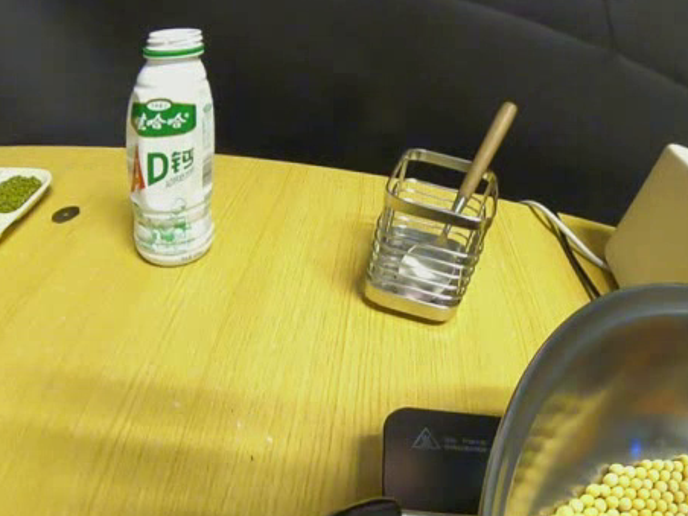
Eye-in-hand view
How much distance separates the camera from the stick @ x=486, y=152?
I'd say 369 mm.

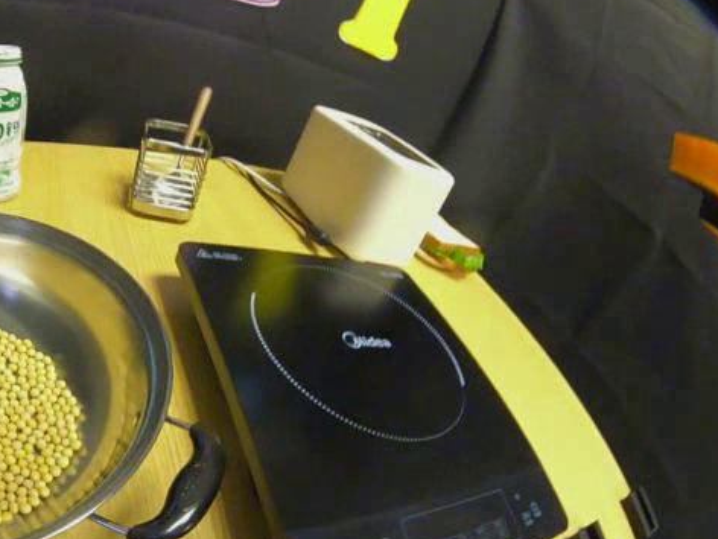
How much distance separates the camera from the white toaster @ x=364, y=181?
I'd say 608 mm.

